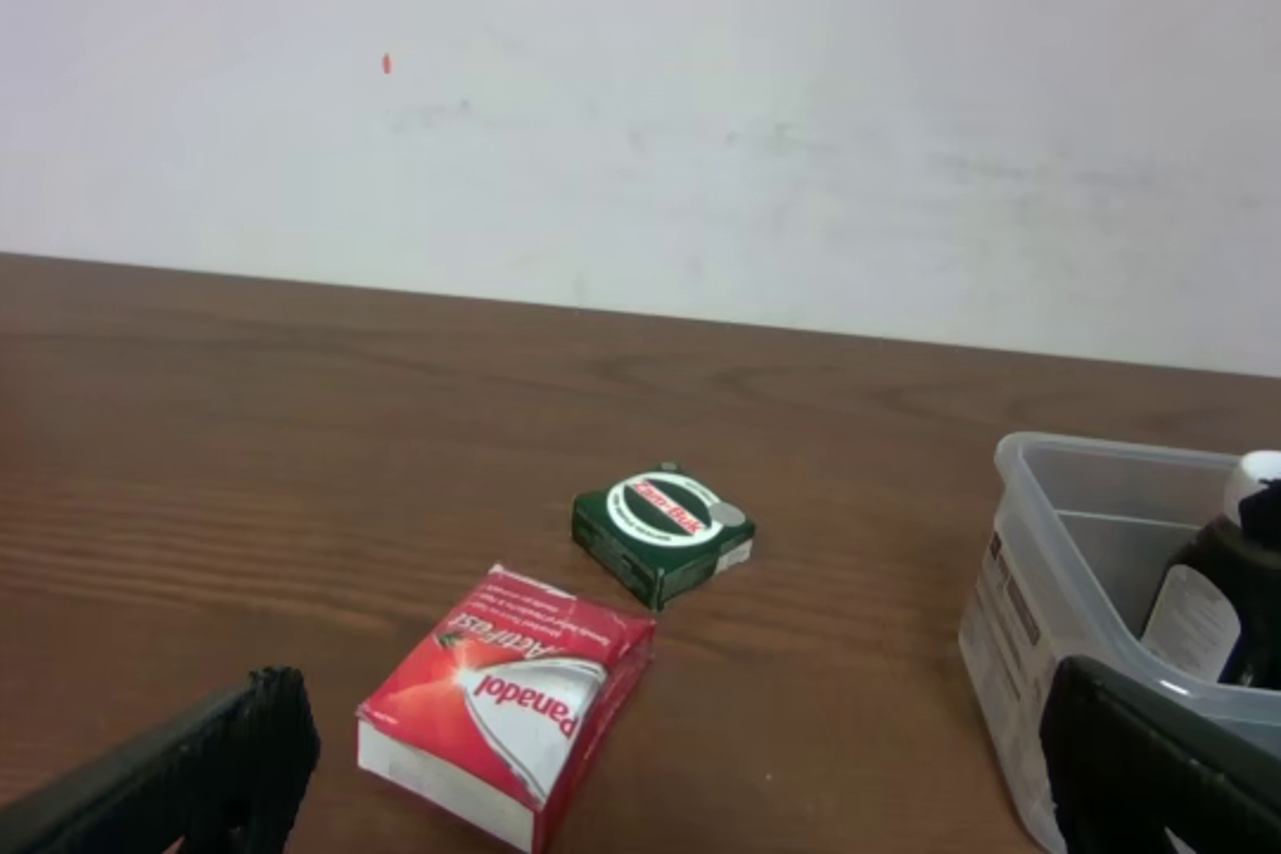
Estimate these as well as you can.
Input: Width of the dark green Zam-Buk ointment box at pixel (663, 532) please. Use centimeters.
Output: 6.3 centimeters
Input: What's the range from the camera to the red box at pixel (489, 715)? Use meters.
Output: 0.246 meters
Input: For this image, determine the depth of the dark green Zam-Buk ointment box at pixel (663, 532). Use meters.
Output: 0.347 meters
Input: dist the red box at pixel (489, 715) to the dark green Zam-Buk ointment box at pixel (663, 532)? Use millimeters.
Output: 124 millimeters
